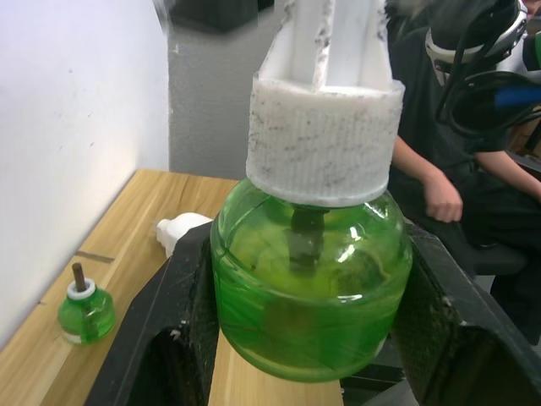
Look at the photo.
Q1. I'm trying to figure out how much farther back the spot at (113, 187) is than the spot at (146, 291). Any idea (centimeters)?
A1. The depth of the spot at (113, 187) exceeds that of the spot at (146, 291) by 41.7 cm.

Q2. Which has the lower depth value, the spot at (489, 118) or the spot at (400, 259)?
A2. Measured from the camera, the closer of the spot at (489, 118) and the spot at (400, 259) is the spot at (400, 259).

Q3. What is the true 3D distance from the spot at (127, 316) to the green liquid bottle at (308, 288) (centimeters)?
A3. Measured in 3D, the distance from the spot at (127, 316) to the green liquid bottle at (308, 288) is 3.4 cm.

Q4. Based on this photo, what's the distance between the spot at (489, 118) and the spot at (414, 378) (centimeters)?
A4. Measured in 3D, the distance from the spot at (489, 118) to the spot at (414, 378) is 27.0 cm.

Q5. Tell me the distance from the viewpoint to the green liquid bottle at (308, 288). Use centimeters.
A5. The distance between the camera and the green liquid bottle at (308, 288) comes out to 6.2 cm.

Q6. Estimate, in the real 3D scene, the distance from the spot at (146, 291) to the spot at (374, 209). Use centimeters.
A6. The actual distance between the spot at (146, 291) and the spot at (374, 209) is close to 4.7 cm.

